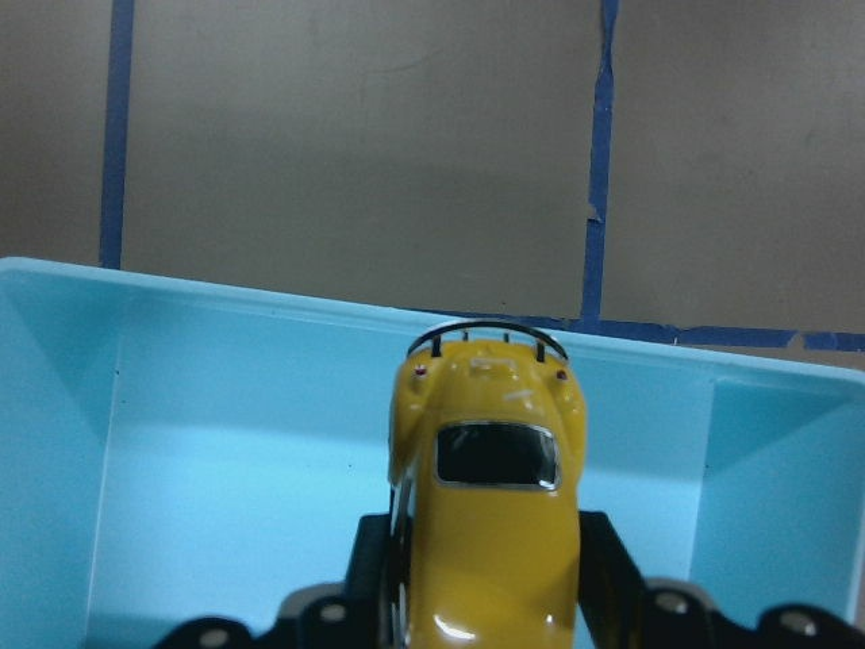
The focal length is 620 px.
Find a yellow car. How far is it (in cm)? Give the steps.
Position in the image: (488, 411)
Endpoints: (390, 484), (575, 486)
Size in pixels = √((575 - 390)² + (486 - 484)²) = 185 px
Real size ≈ 4.5 cm
Depth = focal length · real size / size in pixels = 620 · 4.5 / 185 = 15.1 cm
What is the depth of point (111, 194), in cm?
30.5
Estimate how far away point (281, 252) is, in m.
0.31
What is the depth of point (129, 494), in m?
0.31
